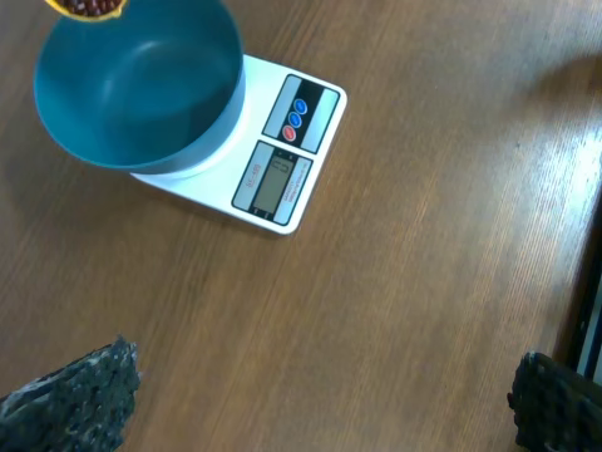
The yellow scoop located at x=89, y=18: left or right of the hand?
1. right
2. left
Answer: 2
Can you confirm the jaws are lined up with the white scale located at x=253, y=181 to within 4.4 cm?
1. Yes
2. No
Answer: 2
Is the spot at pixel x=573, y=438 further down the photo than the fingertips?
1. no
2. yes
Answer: 2
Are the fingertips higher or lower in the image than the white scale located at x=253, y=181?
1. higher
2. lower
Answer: 2
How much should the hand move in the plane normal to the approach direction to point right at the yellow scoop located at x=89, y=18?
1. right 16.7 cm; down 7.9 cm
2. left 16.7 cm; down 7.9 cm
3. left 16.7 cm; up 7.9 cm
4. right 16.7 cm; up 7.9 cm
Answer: 3
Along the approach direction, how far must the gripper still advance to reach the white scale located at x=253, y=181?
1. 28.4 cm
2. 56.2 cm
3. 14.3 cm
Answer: 1
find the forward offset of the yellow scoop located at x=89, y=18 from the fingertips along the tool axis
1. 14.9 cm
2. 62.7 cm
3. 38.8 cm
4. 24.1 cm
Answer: 4
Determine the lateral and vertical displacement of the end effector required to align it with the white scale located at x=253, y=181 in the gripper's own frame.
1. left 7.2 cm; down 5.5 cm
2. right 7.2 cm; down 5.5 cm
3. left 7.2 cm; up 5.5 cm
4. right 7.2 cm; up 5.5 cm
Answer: 1
